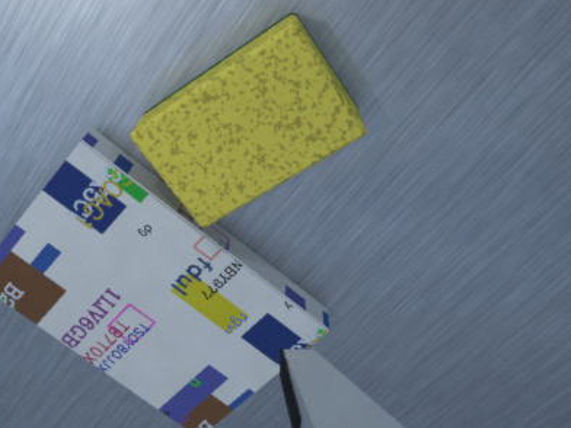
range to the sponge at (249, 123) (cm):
27.9
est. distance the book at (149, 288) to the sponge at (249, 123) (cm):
12.5
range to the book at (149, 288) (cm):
34.3
